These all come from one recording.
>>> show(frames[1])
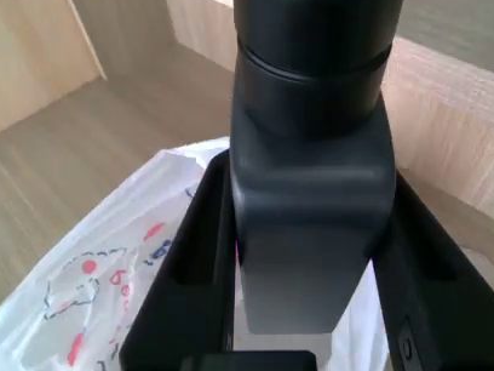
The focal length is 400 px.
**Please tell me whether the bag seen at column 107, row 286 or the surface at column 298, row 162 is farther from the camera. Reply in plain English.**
Measured from the camera, the farther of the bag seen at column 107, row 286 and the surface at column 298, row 162 is the bag seen at column 107, row 286.

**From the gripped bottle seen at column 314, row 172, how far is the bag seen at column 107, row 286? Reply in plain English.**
The vector from the gripped bottle seen at column 314, row 172 to the bag seen at column 107, row 286 has a length of 324 mm.

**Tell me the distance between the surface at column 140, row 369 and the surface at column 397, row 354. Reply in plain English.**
Between the surface at column 140, row 369 and the surface at column 397, row 354, the distance is 55 mm.

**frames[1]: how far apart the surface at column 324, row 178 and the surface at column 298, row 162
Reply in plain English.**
The straight-line distance between the surface at column 324, row 178 and the surface at column 298, row 162 is 6 mm.

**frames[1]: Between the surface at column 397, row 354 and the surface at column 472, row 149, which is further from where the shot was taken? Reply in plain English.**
Between the surface at column 397, row 354 and the surface at column 472, row 149, the one that lies farther from the camera is the surface at column 472, row 149.

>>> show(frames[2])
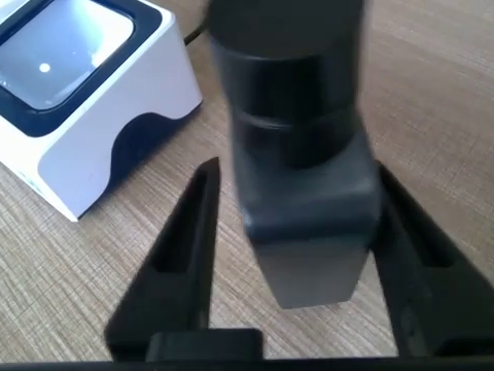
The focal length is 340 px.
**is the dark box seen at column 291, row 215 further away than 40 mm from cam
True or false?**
true

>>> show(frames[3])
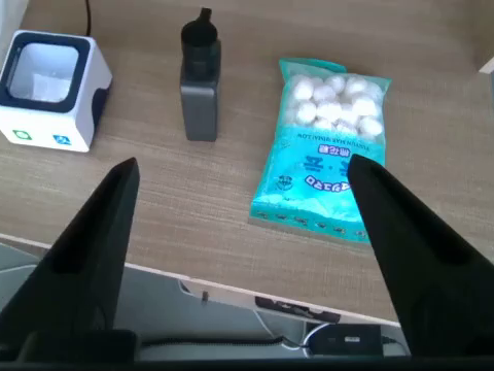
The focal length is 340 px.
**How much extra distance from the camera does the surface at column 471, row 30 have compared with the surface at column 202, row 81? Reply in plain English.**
The range offset of the surface at column 471, row 30 beyond the surface at column 202, row 81 is 205 mm.

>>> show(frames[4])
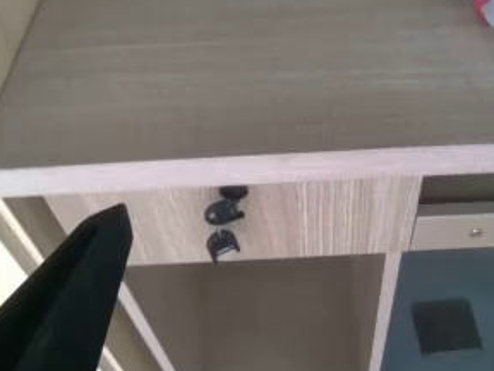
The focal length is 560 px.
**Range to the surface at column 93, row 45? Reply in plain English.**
The surface at column 93, row 45 sits 532 mm from the camera.

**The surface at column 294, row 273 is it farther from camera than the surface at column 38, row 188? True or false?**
true

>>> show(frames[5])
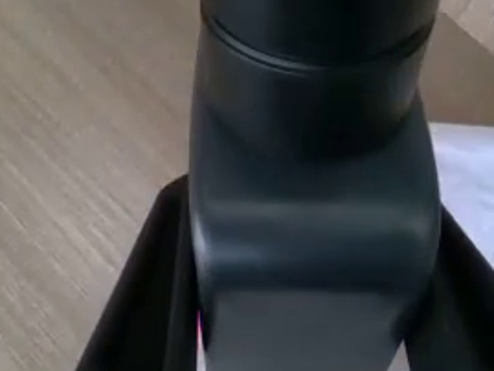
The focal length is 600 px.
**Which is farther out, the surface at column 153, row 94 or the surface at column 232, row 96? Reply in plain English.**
Between the surface at column 153, row 94 and the surface at column 232, row 96, the greater distance from the camera belongs to the surface at column 153, row 94.

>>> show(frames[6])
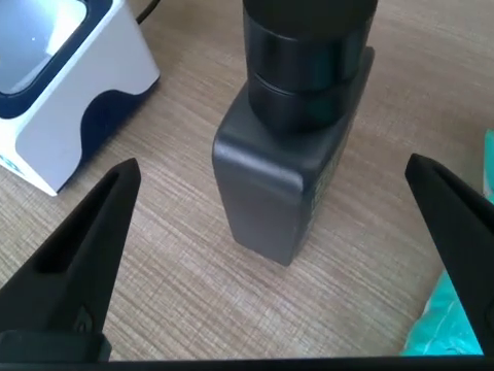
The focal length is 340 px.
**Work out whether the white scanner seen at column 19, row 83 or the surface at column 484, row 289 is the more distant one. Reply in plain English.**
Between the white scanner seen at column 19, row 83 and the surface at column 484, row 289, the object deeper in the scene is the white scanner seen at column 19, row 83.

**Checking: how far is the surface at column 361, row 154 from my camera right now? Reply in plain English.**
The depth of the surface at column 361, row 154 is 216 mm.

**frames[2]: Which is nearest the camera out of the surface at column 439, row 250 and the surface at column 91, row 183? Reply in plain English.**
Depth-wise, of the surface at column 439, row 250 and the surface at column 91, row 183, the nearer is the surface at column 439, row 250.

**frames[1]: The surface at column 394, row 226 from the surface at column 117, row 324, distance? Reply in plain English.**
As the crow flies, the surface at column 394, row 226 to the surface at column 117, row 324 is 325 mm.

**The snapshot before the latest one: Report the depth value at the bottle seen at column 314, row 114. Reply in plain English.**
Looking through the camera, the bottle seen at column 314, row 114 is about 74 mm away.

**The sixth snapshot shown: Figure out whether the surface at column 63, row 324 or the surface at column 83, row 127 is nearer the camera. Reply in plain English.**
Measured from the camera, the closer of the surface at column 83, row 127 and the surface at column 63, row 324 is the surface at column 63, row 324.

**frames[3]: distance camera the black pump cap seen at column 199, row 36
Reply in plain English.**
The distance from the camera to the black pump cap seen at column 199, row 36 is 281 mm.

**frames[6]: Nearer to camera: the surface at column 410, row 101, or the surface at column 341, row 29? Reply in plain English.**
Of the surface at column 410, row 101 and the surface at column 341, row 29, the lower depth value goes to the surface at column 341, row 29.

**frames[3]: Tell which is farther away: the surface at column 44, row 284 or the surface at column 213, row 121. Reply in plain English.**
Of the surface at column 44, row 284 and the surface at column 213, row 121, the one with the larger depth is the surface at column 213, row 121.

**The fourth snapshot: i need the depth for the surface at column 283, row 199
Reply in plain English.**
The surface at column 283, row 199 has a depth from the camera of 470 mm.

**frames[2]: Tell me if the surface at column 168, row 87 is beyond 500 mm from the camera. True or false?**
false

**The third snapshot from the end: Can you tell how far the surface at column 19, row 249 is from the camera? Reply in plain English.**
The surface at column 19, row 249 has a depth from the camera of 499 mm.

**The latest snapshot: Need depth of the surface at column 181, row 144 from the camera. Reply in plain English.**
The distance from the camera to the surface at column 181, row 144 is 226 mm.

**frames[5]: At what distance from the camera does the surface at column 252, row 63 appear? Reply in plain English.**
Along the camera's viewing axis, the surface at column 252, row 63 is 70 mm out.

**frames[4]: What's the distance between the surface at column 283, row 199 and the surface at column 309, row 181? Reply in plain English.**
Taking depth into account, the surface at column 283, row 199 and the surface at column 309, row 181 are 30 mm apart.

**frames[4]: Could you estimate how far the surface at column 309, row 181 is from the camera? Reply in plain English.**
The z-distance from the camera to the surface at column 309, row 181 is 452 mm.

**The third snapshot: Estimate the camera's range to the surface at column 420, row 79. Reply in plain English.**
From where the picture was taken, the surface at column 420, row 79 is about 467 mm away.

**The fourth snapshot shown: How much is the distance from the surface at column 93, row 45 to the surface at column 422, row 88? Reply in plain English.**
The segment joining the surface at column 93, row 45 and the surface at column 422, row 88 has a length of 288 mm.

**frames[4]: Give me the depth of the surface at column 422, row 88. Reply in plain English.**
In camera coordinates, the surface at column 422, row 88 has a depth of 465 mm.

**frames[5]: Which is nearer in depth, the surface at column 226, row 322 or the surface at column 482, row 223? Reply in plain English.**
Between the surface at column 482, row 223 and the surface at column 226, row 322, the nearer to the camera turns out to be the surface at column 226, row 322.

